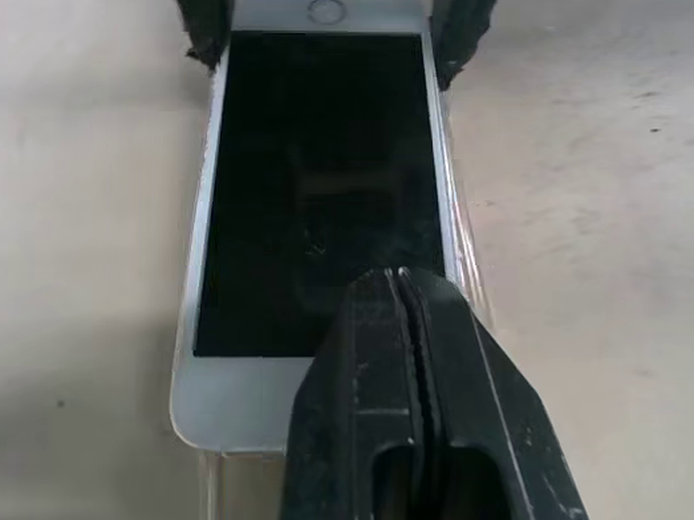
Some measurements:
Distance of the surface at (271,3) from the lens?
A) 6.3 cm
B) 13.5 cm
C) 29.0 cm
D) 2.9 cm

B)

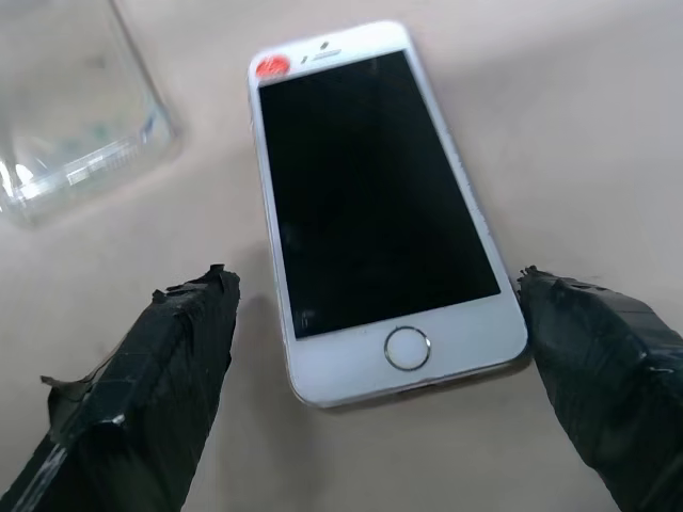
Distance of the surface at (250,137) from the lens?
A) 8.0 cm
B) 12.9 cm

B)

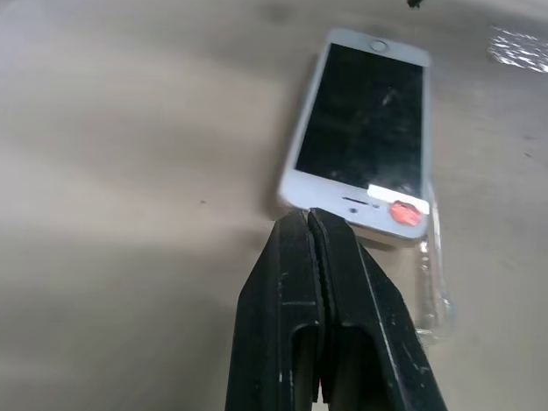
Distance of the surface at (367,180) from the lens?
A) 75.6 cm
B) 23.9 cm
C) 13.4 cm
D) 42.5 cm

C)

